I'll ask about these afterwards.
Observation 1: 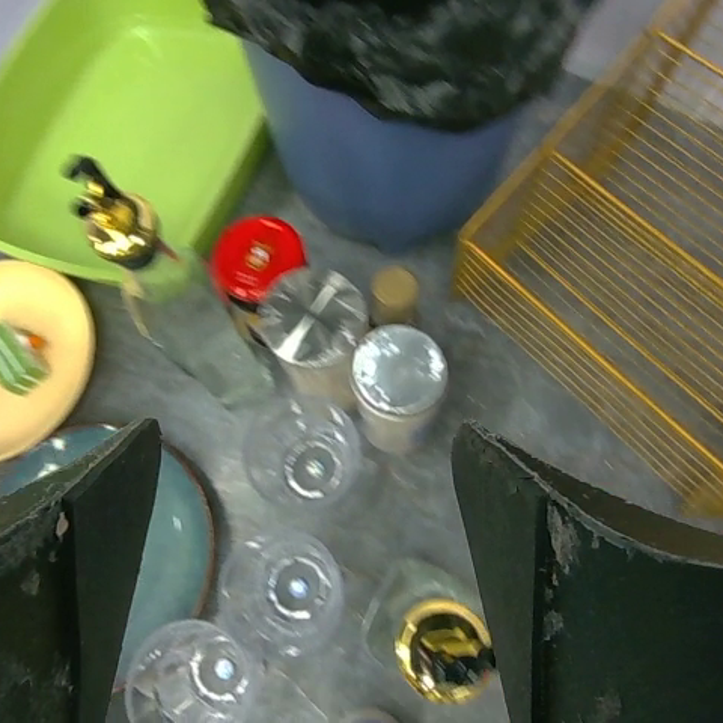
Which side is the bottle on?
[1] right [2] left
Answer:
[2] left
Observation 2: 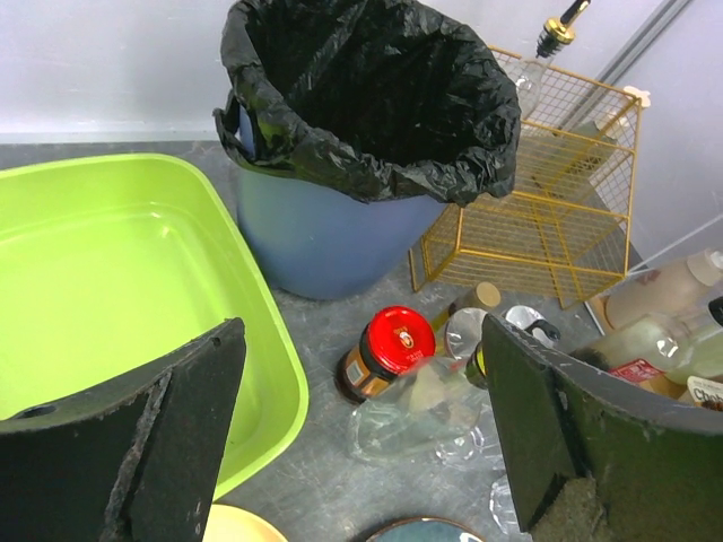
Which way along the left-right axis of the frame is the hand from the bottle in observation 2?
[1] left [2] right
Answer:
[1] left
